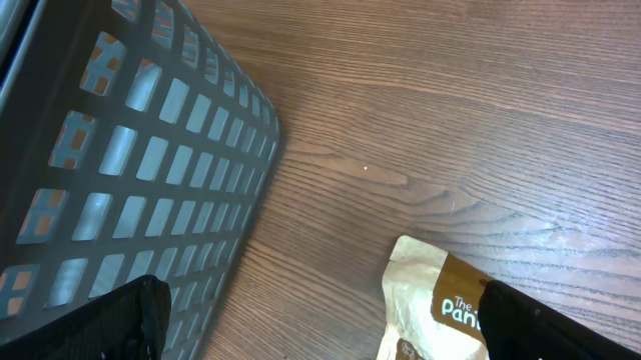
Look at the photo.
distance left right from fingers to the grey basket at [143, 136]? Left: 96 mm
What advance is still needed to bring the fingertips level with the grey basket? Approximately 98 mm
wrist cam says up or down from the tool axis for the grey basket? Up
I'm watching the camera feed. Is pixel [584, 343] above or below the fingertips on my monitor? Below
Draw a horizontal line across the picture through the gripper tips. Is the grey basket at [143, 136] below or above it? Above
